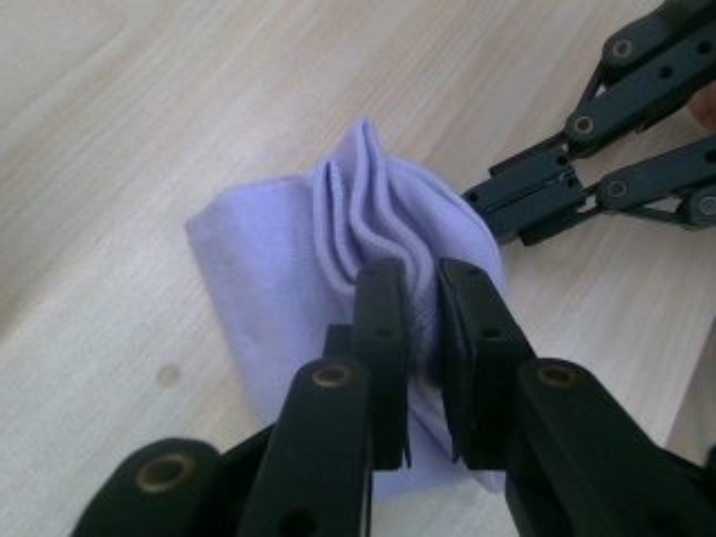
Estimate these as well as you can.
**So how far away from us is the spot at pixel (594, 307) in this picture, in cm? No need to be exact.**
17 cm

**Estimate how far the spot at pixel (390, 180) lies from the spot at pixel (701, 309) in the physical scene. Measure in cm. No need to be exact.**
15 cm

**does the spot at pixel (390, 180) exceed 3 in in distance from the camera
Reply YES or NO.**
YES

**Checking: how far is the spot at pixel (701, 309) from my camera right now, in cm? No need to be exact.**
18 cm

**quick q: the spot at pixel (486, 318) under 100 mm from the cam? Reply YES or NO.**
YES

